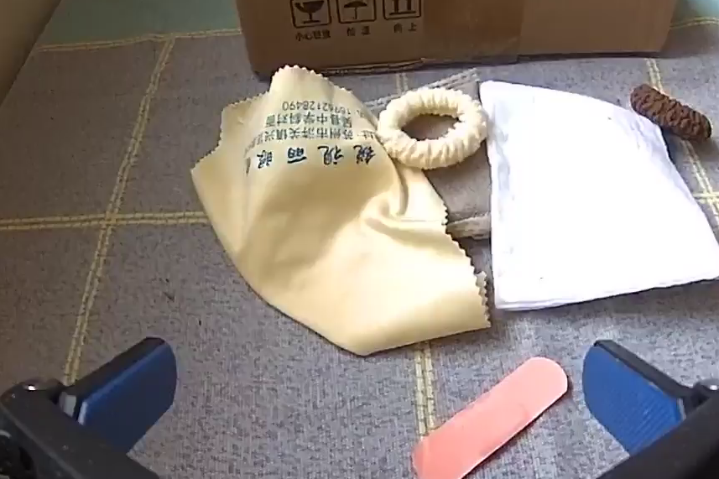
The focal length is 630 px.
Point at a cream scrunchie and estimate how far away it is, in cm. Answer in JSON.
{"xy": [464, 138], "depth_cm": 26.4}
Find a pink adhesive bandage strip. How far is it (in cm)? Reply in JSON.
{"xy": [487, 423], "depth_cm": 21.4}
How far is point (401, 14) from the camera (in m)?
0.32
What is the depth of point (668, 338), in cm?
23.5
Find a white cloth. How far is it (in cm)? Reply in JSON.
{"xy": [595, 214], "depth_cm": 25.0}
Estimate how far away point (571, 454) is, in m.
0.21
